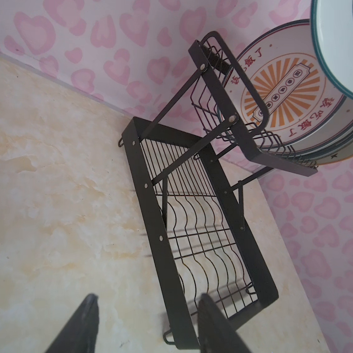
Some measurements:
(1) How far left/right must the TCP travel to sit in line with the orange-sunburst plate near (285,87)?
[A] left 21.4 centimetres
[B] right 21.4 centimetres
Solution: B
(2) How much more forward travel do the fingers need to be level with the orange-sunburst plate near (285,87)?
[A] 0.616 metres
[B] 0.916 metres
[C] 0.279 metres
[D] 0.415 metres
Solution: C
